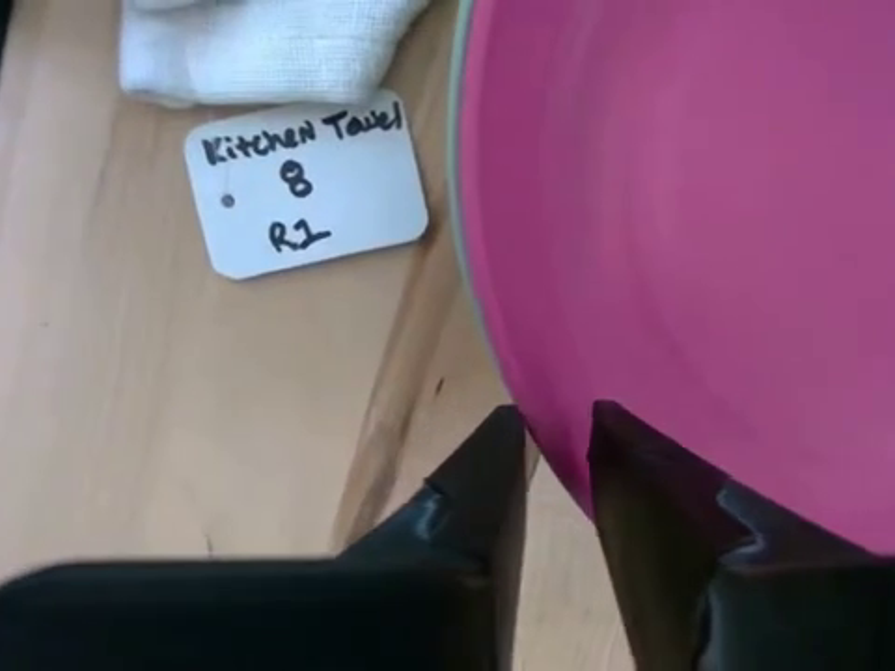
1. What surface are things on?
A light wooden surface
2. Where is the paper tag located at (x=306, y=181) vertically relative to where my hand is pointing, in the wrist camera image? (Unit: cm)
4.0 cm up
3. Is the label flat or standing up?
The label is lying flat.
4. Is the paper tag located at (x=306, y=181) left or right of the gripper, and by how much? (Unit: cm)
5.5 cm to the left
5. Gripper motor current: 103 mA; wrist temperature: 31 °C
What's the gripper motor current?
103 mA
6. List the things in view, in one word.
Kitchenware
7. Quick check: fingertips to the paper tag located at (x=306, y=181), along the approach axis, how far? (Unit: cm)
4.6 cm
